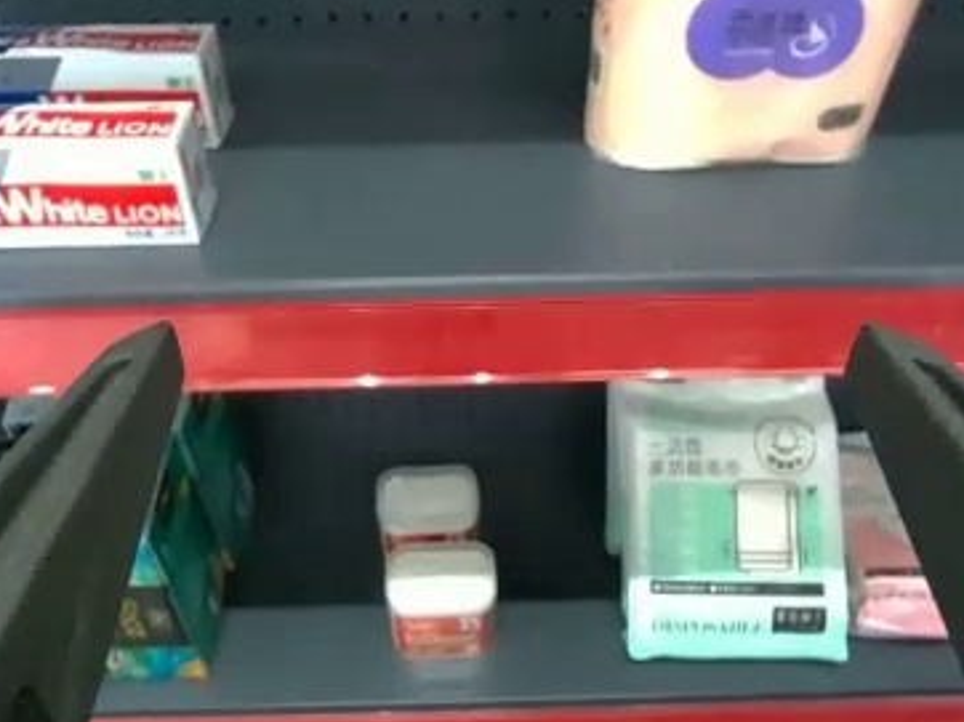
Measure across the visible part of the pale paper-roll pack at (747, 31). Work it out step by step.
Actual size ≈ 15.1 cm
Endpoints: (595, 31), (906, 31)
Size in pixels = 906 - 595 = 311 px
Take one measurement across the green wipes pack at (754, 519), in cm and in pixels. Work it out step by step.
Actual size ≈ 18.3 cm
Endpoints: (611, 519), (840, 519)
Size in pixels = 840 - 611 = 229 px
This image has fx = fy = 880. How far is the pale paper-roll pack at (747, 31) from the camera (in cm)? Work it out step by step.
Distance from the camera = focal length · actual size / size in pixels = 880 · 15.1 / 311 = 42.7 cm
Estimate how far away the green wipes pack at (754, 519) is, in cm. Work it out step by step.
Distance from the camera = focal length · actual size / size in pixels = 880 · 18.3 / 229 = 70.3 cm
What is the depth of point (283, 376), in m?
0.408
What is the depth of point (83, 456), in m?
0.099
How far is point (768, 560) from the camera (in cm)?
69.3
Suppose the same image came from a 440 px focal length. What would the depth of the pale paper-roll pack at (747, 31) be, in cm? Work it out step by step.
Distance from the camera = focal length · actual size / size in pixels = 440 · 15.1 / 311 = 21.4 cm
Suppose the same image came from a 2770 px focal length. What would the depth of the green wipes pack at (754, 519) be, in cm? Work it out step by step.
Distance from the camera = focal length · actual size / size in pixels = 2770 · 18.3 / 229 = 221.4 cm
